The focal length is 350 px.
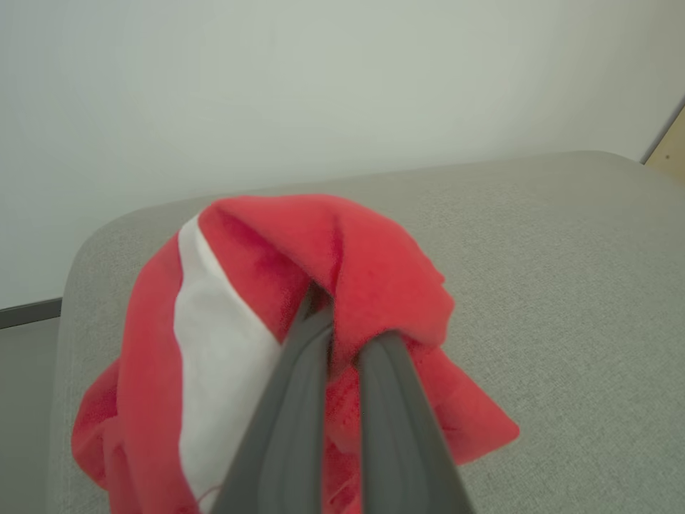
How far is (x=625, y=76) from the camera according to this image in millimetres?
848

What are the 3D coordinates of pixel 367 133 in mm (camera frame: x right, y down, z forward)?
(47, -229, 680)

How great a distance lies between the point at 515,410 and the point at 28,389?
0.791 metres

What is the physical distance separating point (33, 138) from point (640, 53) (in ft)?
3.892

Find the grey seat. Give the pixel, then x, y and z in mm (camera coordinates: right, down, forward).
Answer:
(581, 285), at (255, 31, 384)

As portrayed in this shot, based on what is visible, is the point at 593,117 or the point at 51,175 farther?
the point at 593,117

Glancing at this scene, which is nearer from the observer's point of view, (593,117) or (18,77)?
(18,77)

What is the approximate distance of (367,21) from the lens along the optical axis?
1.850ft

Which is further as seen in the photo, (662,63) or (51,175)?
(662,63)

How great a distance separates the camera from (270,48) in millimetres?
534

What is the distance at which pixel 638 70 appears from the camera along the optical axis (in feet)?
2.795

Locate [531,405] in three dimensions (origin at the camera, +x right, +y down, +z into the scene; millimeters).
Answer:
(144, 113, 267)

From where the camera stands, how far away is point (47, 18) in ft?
1.362

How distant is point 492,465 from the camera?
0.730 ft

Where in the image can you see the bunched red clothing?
(369,271)

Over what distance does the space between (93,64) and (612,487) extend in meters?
0.692

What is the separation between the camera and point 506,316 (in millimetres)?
338

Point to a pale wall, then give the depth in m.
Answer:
(225, 86), 0.541 m

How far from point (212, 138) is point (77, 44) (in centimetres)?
20.2

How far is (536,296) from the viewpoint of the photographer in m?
0.364
